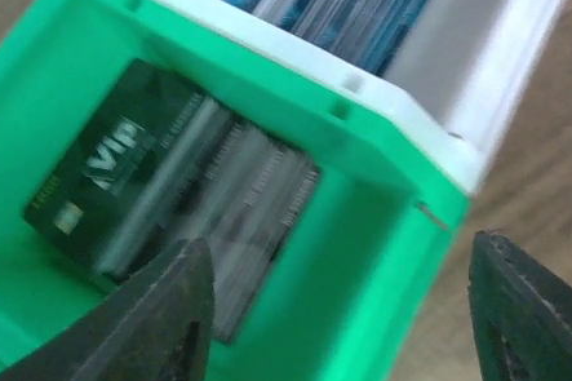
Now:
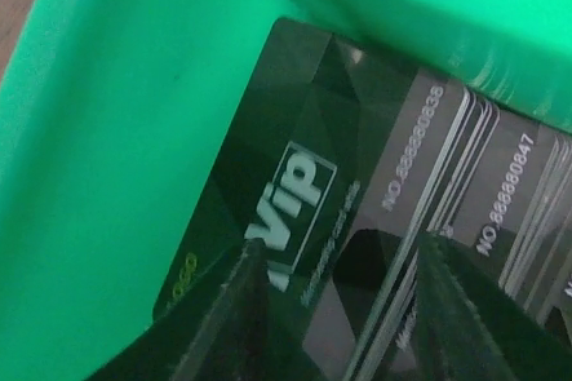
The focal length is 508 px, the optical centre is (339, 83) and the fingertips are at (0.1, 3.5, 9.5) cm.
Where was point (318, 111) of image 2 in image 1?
[141, 103]
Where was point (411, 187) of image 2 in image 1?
[178, 139]
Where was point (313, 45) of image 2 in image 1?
[146, 72]
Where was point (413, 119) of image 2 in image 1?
[186, 109]
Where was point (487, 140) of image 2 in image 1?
[219, 122]
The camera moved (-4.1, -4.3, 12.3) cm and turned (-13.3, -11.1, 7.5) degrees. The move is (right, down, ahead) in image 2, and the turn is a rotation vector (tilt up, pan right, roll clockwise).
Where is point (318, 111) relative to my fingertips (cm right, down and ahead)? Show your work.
In image 1: (141, 103)
Lens distortion: small
With the camera's turn undone = (141, 103) rotated by (13.3, 11.1, -7.5) degrees = (243, 5)
Disparity in y = 5 − 111 = -106 px
Pixels from centre = 5 − 83 = -78 px
Depth = (focal length × move down − pixels from centre × move ahead) ÷ disparity = (508 × (-4.3) − (-78) × 12.3) ÷ (-106) = (-2184.4 − (-959.4)) ÷ (-106) = -1225 ÷ (-106) = 11.6 cm
Right of the camera = (x − centre x) × depth ÷ focal length = (318 − 339) × 11.6 ÷ 508 = -0.5 cm
Down from the camera = (y − centre y) × depth ÷ focal length = (111 − 83) × 11.6 ÷ 508 = 0.6 cm
Offset = (right, down, depth) − fingertips = (-0.5, 0.6, 11.6) − (0.1, 3.5, 9.5) = (-0.6, -2.9, 2.1) cm
Between the fingers? no
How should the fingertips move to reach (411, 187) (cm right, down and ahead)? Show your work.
In image 1: (178, 139)
Lens distortion: small
With the camera's turn undone = (178, 139) rotated by (13.3, 11.1, -7.5) degrees = (282, 34)
Disparity in y = 34 − 187 = -153 px
Pixels from centre = 34 − 83 = -49 px
Depth = (focal length × move down − pixels from centre × move ahead) ÷ disparity = (508 × (-4.3) − (-49) × 12.3) ÷ (-153) = (-2184.4 − (-602.7)) ÷ (-153) = -1581.7 ÷ (-153) = 10.3 cm
Right of the camera = (x − centre x) × depth ÷ focal length = (411 − 339) × 10.3 ÷ 508 = 1.5 cm
Down from the camera = (y − centre y) × depth ÷ focal length = (187 − 83) × 10.3 ÷ 508 = 2.1 cm
Offset = (right, down, depth) − fingertips = (1.5, 2.1, 10.3) − (0.1, 3.5, 9.5) = (1.4, -1.4, 0.8) cm
Between the fingers? maybe
